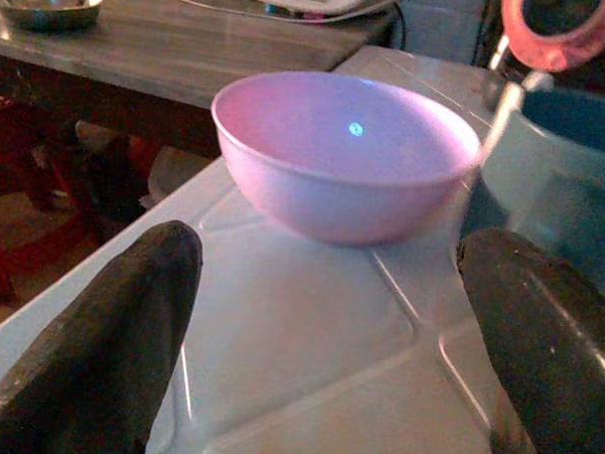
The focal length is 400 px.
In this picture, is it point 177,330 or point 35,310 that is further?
point 35,310

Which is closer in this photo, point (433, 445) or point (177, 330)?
point (177, 330)

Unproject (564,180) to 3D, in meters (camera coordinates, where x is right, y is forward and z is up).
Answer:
(0.094, 0.143, 0.017)

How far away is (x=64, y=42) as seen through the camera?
50.4cm

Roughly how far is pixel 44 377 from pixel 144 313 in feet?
0.06

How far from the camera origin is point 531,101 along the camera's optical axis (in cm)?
18.5

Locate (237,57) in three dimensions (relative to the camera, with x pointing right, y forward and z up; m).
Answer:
(-0.082, 0.508, 0.216)

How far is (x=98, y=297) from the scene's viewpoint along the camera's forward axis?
0.07m

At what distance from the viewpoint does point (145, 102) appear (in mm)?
429

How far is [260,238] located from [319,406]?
0.321 feet

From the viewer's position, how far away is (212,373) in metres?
0.16

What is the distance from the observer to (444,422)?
0.15 meters

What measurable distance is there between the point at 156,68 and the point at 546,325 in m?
0.49

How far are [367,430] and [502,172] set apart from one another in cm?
11.3

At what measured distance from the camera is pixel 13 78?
1.603 ft

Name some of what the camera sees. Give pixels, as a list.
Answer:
- bowl [346,165]

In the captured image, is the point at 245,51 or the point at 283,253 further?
the point at 245,51

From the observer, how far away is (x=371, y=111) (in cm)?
27.2
